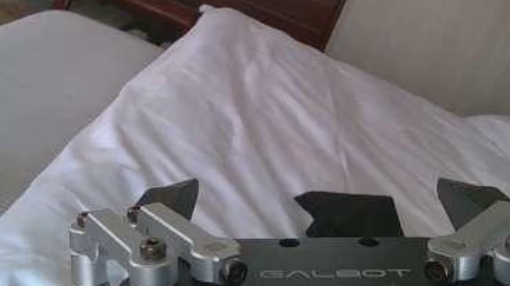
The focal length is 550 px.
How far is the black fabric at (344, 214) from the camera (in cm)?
74.2
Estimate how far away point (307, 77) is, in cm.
142.5
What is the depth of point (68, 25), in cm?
161.0
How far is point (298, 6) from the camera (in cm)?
330.4
